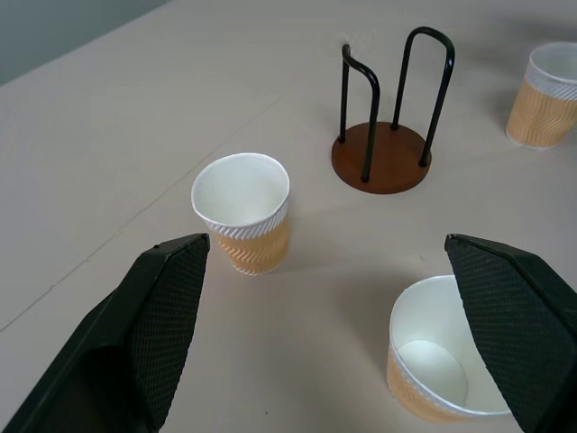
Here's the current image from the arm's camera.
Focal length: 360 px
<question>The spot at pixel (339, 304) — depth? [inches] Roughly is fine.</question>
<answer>12 inches</answer>
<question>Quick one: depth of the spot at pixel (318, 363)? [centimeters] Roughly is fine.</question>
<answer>27 centimeters</answer>
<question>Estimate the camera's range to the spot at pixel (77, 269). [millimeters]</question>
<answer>331 millimeters</answer>
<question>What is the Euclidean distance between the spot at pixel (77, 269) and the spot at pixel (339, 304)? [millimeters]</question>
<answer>243 millimeters</answer>
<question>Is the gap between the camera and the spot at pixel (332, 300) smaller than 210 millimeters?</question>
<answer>no</answer>
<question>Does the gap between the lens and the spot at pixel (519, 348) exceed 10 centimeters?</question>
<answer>no</answer>
